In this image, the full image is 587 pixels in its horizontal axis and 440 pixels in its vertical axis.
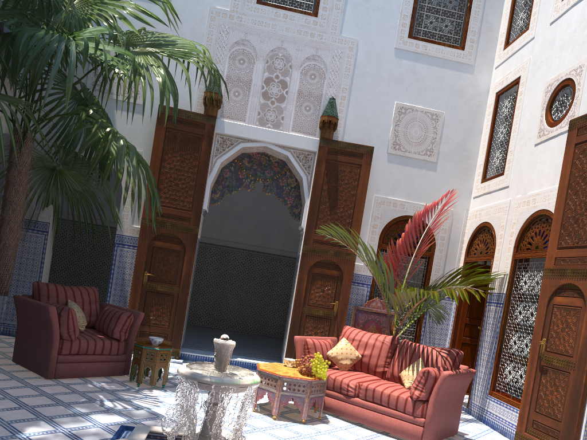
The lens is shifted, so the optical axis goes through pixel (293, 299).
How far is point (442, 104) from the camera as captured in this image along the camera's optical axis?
544cm

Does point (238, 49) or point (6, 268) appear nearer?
point (6, 268)

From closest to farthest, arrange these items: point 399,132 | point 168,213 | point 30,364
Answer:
point 30,364
point 168,213
point 399,132

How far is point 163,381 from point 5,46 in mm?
2440

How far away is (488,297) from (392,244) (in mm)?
1081

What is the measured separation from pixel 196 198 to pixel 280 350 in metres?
2.44

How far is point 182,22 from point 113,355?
11.3ft

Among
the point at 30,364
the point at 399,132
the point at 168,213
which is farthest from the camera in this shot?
the point at 399,132

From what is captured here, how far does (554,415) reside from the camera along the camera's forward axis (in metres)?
3.51

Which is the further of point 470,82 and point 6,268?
point 470,82

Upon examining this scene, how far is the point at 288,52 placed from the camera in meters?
5.22

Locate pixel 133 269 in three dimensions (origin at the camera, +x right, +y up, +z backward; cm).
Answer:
(-164, 30, -514)

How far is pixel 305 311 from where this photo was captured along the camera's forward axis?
529cm

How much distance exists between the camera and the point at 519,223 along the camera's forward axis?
4480 millimetres

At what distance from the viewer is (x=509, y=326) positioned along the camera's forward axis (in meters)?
4.50

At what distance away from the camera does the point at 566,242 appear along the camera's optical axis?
3645mm

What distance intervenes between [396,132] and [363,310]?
1.95 meters

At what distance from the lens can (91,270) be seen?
776 cm

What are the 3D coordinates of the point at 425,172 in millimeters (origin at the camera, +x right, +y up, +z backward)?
(1429, 1382, -5454)

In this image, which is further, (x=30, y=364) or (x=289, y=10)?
(x=289, y=10)

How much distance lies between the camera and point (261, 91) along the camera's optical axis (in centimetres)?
521

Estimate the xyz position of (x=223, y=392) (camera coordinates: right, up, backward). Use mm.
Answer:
(-317, -426, -2285)

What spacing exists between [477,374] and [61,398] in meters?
3.60
